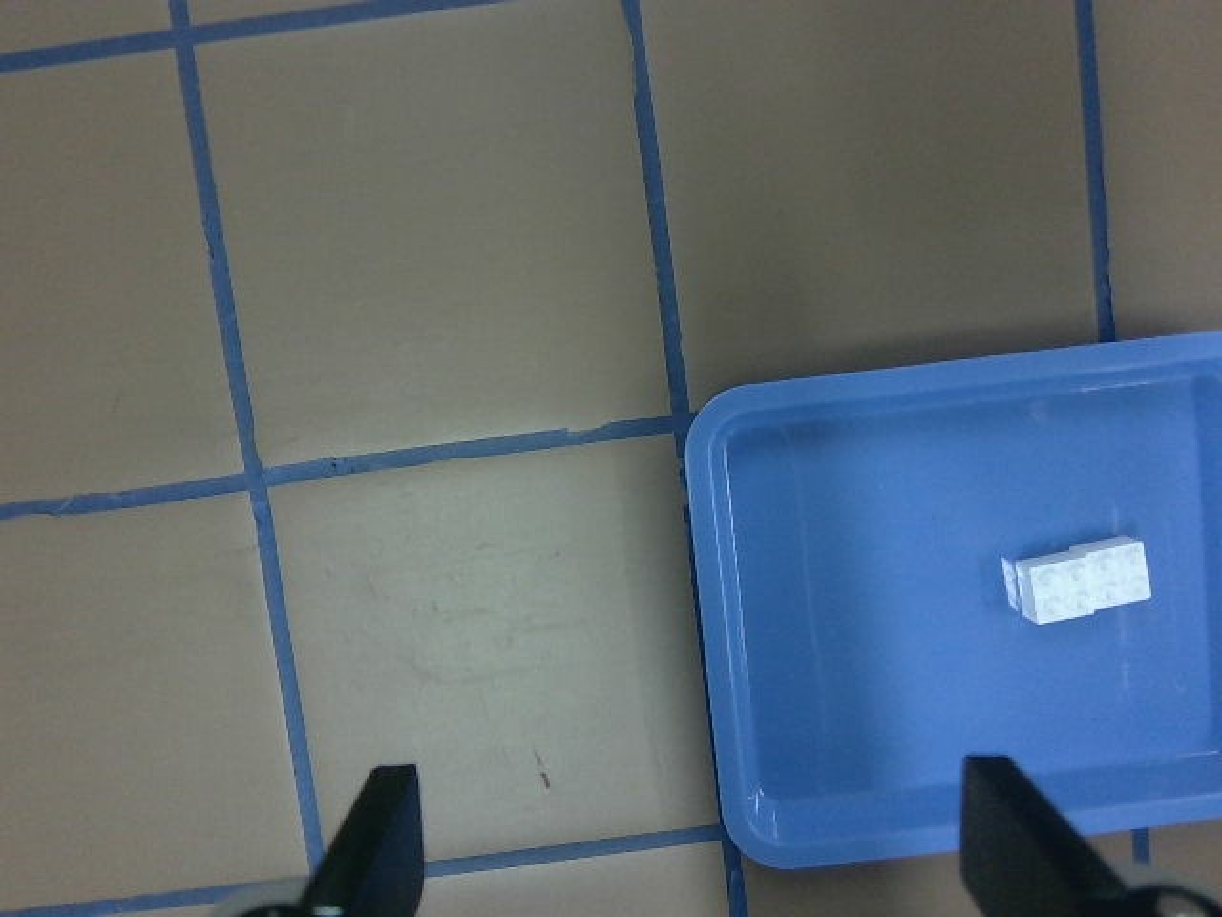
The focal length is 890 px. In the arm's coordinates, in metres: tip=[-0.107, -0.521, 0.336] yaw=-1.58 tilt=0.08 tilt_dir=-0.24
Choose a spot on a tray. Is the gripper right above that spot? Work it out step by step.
Tray: at (863, 501)
Spot straight below the gripper: (632, 542)
Offset right in the image ~ 0.131 m
Offset up in the image ~ 0.021 m
Image right, in the arm's axes = (cos(yaw), sin(yaw)) = (cos(-1.58), sin(-1.58)) = (-0.009, -1.000)
Image up, in the arm's axes = (-sin(yaw), cos(yaw)) = (1.000, -0.009)
Move = offset right * image right + offset up * image up = 0.131 * (-0.009, -1.000) + 0.021 * (1.000, -0.009) = (0.020, -0.131) m
Target = tip + move = (-0.107, -0.521) + (0.020, -0.131) = (-0.087, -0.652) m
Length of the move = sqrt(0.020**2 + (-0.131)**2) = 0.133 m
Lined up (within 0.02 m)? 0.133 >= 0.02, so no
